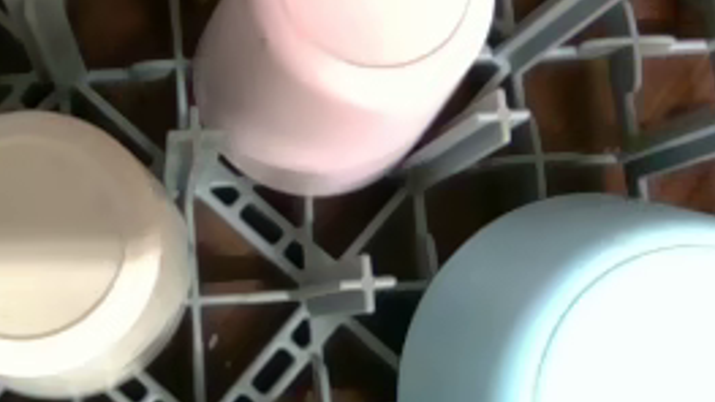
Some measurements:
- At what distance from the camera does the surface at (88,153) appear in centimeters? Round it. Just the number.
= 18
- Give the range difference of the surface at (202,63) relative to the surface at (9,270). Give it in centimeters. Round it. Just the number.
= 8
- How far does the camera sit from the surface at (574,17) in centimeters? Round it. Just the number.
= 28
- In terms of distance to the camera, which is greater: the surface at (479,69) or the surface at (50,153)?
= surface at (479,69)
- So how far away from us is the surface at (542,69) in this picture in centimeters? Round it. Just the number.
= 33
